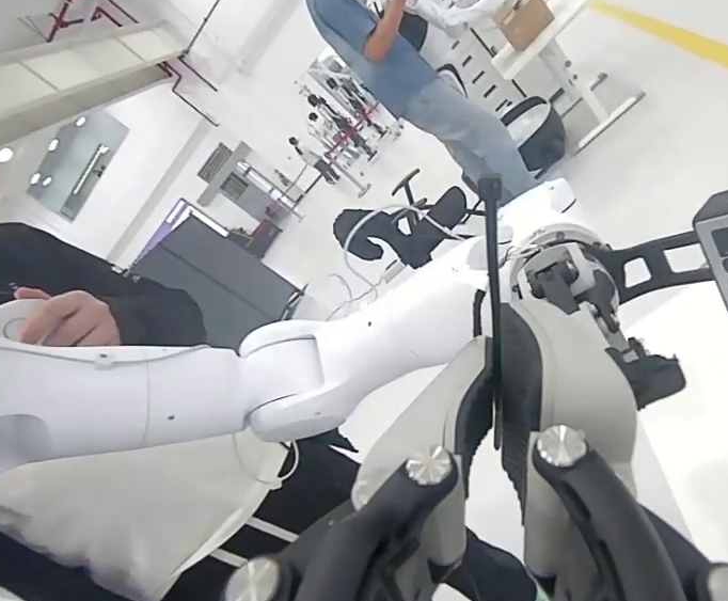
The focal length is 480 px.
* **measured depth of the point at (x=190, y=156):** 734.2 cm
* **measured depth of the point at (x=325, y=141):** 647.5 cm
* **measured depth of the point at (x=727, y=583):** 5.6 cm
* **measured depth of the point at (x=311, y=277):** 524.1 cm
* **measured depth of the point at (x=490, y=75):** 328.4 cm
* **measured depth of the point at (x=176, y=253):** 478.9 cm
